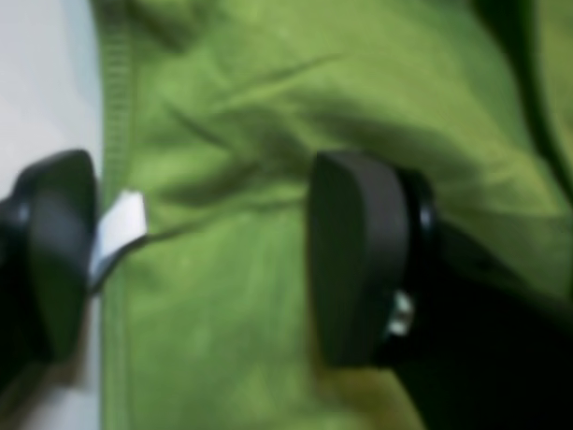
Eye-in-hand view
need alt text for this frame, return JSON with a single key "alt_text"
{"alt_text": "Blurry close-up of wrinkled green fabric on a pale surface, with dark gripper fingers in front"}

Measure the spot at pixel (204, 120) to the spot at pixel (236, 105), straight line. Measure in centimetres. Reply in plain English.
It comes to 0.8 centimetres.

Find the depth of the small white tag at (117, 234). Measure in centimetres. Reply in plain English.
10.4 centimetres, roughly.

Which is more close to camera, the spot at pixel (164, 343) or the spot at pixel (404, 193)? Reply in plain English.
Closer: the spot at pixel (404, 193)

What's the depth to the spot at pixel (152, 415)? Measure in centimetres. Reply in plain English.
About 11.1 centimetres.

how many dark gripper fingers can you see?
There are two dark gripper fingers in view.

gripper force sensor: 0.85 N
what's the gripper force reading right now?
0.85 N

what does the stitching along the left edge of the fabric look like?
It's a ribbed line of stitching running along the hem.

